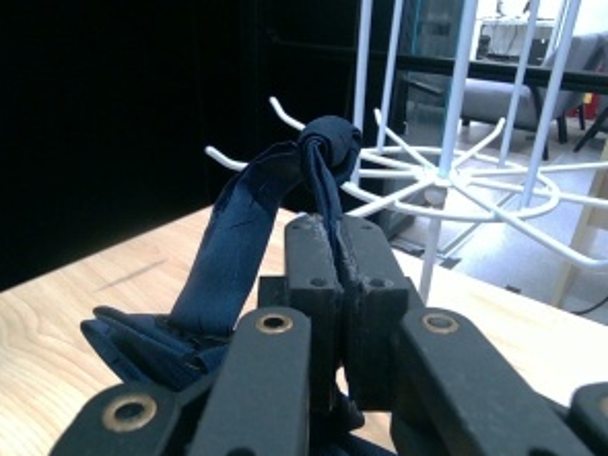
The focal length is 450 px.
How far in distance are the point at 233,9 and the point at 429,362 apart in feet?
4.858

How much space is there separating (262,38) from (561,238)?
1501 millimetres

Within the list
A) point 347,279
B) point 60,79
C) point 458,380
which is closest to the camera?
point 458,380

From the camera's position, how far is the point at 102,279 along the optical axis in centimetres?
47.9

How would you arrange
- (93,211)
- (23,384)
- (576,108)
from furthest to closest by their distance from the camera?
(576,108), (93,211), (23,384)

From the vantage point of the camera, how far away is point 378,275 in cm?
8.2

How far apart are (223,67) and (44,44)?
21.79 inches

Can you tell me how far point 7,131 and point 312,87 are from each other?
0.817 m

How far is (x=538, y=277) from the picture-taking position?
5.506 feet

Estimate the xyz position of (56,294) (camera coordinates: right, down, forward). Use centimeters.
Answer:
(-25.6, 6.8, 45.5)

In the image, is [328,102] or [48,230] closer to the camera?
[48,230]

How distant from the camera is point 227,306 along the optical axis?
121mm

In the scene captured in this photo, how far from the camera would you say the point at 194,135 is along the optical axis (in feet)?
4.525

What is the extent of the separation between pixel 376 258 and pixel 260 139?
56.04 inches

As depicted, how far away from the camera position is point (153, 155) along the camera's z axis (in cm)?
127.7

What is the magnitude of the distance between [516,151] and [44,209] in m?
2.839

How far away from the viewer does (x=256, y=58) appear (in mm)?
1373

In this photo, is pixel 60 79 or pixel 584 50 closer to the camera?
pixel 60 79

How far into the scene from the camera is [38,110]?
3.199 ft

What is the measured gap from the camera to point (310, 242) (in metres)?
0.096

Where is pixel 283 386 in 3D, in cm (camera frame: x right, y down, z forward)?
(-0.3, 2.0, 5.7)

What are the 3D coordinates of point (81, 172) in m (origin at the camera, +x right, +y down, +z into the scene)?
(-0.559, -0.140, 1.108)

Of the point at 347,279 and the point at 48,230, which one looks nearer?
the point at 347,279
